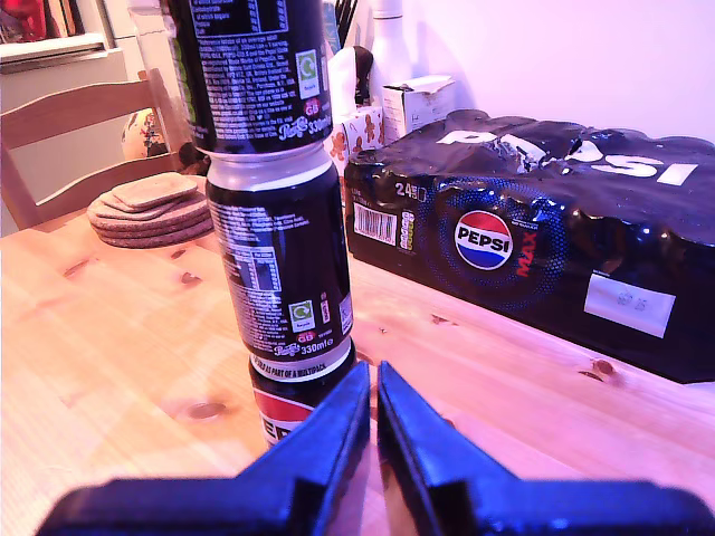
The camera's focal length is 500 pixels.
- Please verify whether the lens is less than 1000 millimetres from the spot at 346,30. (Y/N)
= Y
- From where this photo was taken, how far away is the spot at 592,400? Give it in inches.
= 15.3
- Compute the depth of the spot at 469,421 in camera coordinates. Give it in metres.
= 0.379
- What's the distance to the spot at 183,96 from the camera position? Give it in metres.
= 0.213
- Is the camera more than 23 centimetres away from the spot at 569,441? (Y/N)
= Y
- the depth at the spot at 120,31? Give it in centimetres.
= 228.3
